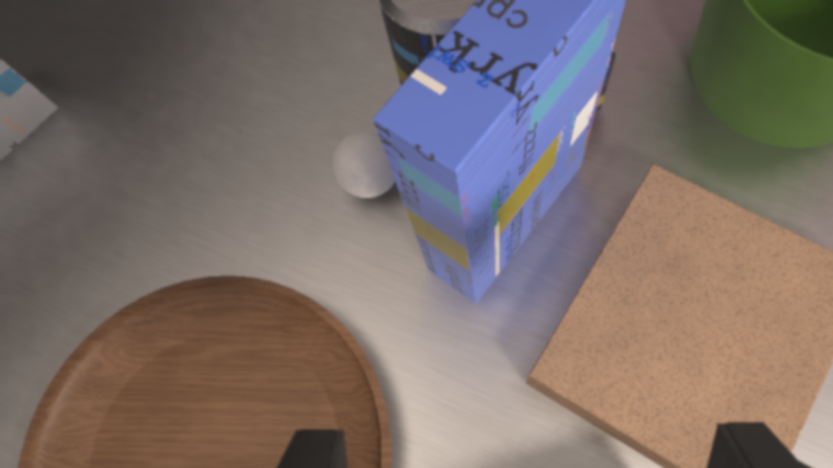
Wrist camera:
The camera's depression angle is 68°.
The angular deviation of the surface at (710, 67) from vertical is 5°.
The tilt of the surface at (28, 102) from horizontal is 90°.
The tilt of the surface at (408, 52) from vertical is 0°.
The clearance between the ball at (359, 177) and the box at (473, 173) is 0.05 m.
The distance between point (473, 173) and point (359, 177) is 0.16 m.
